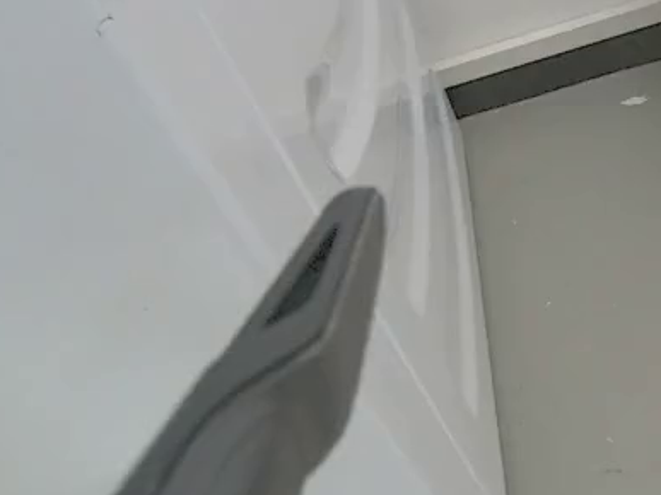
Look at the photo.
- straight-line distance the spot at [588, 285] to the spot at [135, 24] (millimetres): 483
- straight-line distance the spot at [204, 302] to the spot at [277, 458] (millimetres): 225
- straight-line distance the spot at [455, 374] to the spot at [414, 258] (millimetres): 72
